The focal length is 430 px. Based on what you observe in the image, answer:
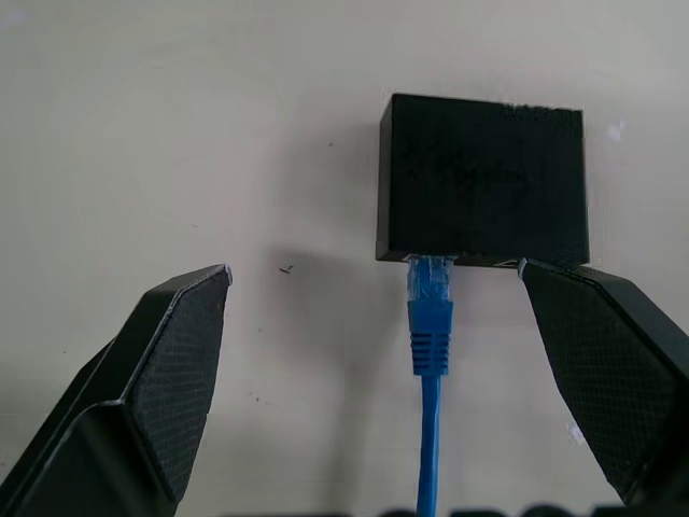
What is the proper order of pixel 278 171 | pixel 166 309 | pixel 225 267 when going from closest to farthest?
pixel 166 309
pixel 225 267
pixel 278 171

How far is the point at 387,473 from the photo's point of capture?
0.402 feet

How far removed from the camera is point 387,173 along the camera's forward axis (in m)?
0.12

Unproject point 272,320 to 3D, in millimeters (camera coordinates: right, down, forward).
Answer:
(-20, 19, 131)

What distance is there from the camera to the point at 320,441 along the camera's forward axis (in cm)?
12.5

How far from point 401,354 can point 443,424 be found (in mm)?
23

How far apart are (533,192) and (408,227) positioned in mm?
36

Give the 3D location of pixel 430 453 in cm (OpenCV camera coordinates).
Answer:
(2.4, 5.1, 11.0)

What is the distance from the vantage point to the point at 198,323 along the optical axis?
3.12 inches

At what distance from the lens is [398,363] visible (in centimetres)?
12.7

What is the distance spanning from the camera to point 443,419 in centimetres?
12.2

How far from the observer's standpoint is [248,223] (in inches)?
5.33

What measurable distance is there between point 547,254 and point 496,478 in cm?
6.2

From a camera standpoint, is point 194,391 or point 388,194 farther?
point 388,194

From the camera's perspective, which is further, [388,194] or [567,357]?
[388,194]

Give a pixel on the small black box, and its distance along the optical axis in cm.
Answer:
[484, 177], 11.6 cm

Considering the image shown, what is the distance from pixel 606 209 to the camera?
13.5 cm

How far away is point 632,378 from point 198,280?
0.08 m

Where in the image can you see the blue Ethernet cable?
[431, 355]
